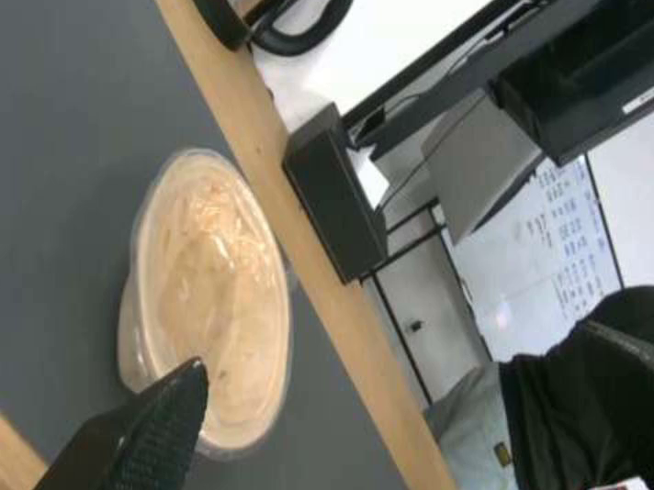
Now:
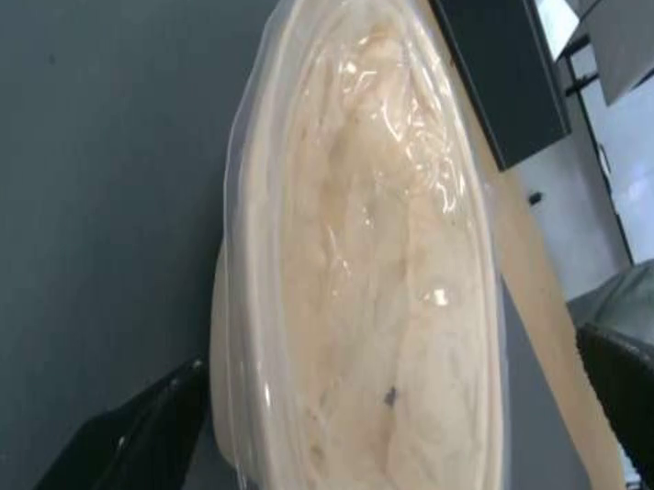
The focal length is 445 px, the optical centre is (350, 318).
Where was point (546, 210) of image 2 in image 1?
[425, 335]
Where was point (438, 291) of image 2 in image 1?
[252, 327]
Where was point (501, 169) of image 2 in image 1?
[343, 282]
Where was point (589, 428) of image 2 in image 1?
[429, 485]
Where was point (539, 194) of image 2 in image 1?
[419, 322]
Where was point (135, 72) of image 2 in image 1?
[86, 205]
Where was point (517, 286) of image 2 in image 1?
[354, 365]
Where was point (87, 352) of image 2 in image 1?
[64, 318]
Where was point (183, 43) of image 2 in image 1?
[109, 193]
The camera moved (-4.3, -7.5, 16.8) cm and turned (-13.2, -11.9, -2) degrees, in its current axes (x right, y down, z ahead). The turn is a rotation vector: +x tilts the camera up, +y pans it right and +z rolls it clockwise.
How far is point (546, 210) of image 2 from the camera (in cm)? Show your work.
In image 1: (425, 335)
Lens distortion: small, but non-square pixels can throw off triangulation
Estimated depth ≈ 273.4 cm
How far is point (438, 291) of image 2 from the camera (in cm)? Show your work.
In image 1: (252, 327)
Lens distortion: small
Corrected for the turn = (252, 327) rotated by (13.2, 11.9, 2) degrees = (347, 222)
Disparity in x = 347 - 438 = -91 px
Pixels from centre = 347 - 350 = -3 px
Depth = (focal length · move right - pixels from centre · move ahead) / disparity = (445 · (-4.3) - (-3) · 16.8) / (-91) = (-1913.5 - (-50.4)) / (-91) = -1863.1 / (-91) = 20.5 cm
